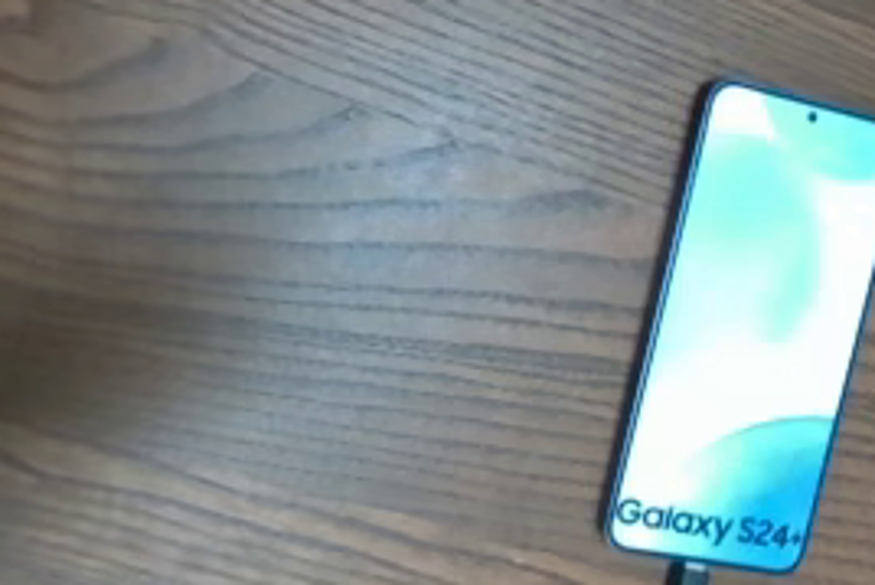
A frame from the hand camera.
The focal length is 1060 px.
The longest measurement of the phone is around 6.1 inches.
